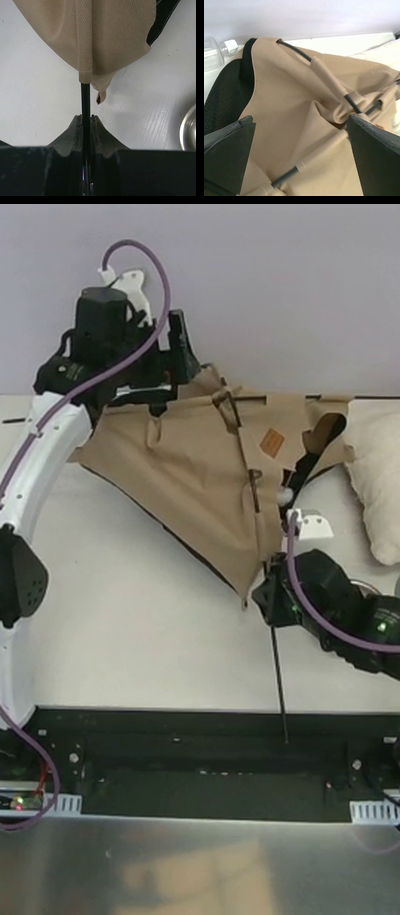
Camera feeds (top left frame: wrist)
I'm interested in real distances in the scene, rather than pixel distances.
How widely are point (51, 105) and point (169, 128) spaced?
0.224m

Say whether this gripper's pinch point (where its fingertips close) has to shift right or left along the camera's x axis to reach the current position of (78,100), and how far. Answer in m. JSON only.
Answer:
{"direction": "left", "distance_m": 0.028}

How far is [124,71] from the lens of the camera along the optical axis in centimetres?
29.5

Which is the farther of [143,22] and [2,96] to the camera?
[2,96]

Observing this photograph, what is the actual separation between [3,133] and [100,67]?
1.114 feet

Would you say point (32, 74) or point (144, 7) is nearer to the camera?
point (144, 7)

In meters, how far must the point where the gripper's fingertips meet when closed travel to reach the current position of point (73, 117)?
0.167

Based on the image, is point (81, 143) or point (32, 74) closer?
point (81, 143)

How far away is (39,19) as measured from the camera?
0.106 meters

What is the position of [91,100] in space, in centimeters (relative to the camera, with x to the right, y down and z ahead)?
(-1.2, 0.5, 30.3)

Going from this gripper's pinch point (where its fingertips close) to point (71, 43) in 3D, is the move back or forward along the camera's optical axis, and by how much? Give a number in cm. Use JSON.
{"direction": "back", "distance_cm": 5.2}

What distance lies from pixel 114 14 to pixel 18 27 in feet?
1.176

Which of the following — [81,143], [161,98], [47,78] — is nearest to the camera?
[81,143]

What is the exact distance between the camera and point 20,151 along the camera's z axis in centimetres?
3.3

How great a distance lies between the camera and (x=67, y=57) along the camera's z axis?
0.353ft

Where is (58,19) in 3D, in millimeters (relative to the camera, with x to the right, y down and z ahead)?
(-25, -50, 100)

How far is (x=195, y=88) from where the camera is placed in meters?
0.263

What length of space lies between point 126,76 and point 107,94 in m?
0.046

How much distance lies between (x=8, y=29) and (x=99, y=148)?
0.411 m

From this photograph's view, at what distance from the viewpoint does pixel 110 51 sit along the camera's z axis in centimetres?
10.0

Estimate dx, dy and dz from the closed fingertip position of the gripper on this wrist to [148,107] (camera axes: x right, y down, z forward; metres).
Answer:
(0.097, -0.002, 0.129)

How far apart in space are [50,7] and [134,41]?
0.058 metres

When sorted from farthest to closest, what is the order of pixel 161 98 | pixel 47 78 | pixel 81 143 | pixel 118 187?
pixel 47 78
pixel 161 98
pixel 81 143
pixel 118 187

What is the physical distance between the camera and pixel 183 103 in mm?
266

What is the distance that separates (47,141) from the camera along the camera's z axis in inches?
12.55

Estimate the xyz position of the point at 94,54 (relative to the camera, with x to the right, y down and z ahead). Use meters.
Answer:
(-0.003, -0.028, 0.101)

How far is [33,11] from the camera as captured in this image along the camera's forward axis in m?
0.106
